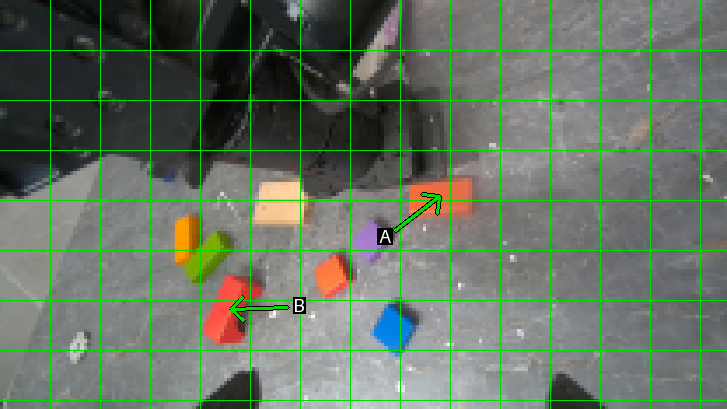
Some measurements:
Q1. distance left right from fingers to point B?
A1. 17.7 cm left

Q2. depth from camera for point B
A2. 31.2 cm

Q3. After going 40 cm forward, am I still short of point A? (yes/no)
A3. no

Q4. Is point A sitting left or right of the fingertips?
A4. right

